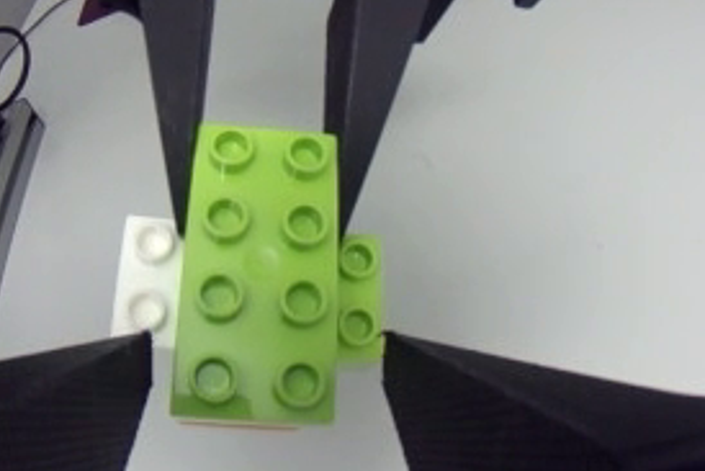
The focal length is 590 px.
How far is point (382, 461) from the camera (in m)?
0.25
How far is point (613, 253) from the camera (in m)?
0.28
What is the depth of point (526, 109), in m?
0.37
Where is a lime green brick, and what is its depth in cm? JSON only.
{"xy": [256, 353], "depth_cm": 10.7}
